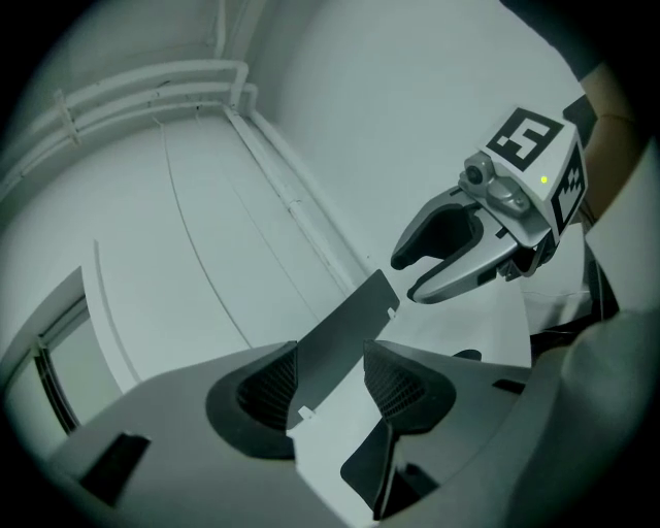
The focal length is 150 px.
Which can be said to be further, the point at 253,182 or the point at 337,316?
the point at 253,182

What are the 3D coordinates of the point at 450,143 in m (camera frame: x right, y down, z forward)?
(0.581, -0.596, 0.531)

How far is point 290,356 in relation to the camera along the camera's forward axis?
80 millimetres

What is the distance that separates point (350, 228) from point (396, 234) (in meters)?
0.296

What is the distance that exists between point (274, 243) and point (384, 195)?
69.5 cm

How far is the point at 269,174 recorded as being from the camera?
865 mm

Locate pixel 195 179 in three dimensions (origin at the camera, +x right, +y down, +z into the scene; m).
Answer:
(-0.779, -0.495, 0.659)

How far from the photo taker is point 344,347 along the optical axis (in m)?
0.644

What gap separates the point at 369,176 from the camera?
873mm

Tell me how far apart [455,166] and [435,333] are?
2.586 feet

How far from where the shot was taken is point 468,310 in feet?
1.658

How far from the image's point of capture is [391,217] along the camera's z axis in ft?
2.929

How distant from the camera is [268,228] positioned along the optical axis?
31.41 inches

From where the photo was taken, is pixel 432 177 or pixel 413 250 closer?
pixel 413 250

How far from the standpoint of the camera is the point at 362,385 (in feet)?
1.726

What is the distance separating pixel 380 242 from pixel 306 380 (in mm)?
871

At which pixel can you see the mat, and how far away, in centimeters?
(345, 333), 66.6 centimeters

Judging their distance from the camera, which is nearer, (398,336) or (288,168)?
(398,336)
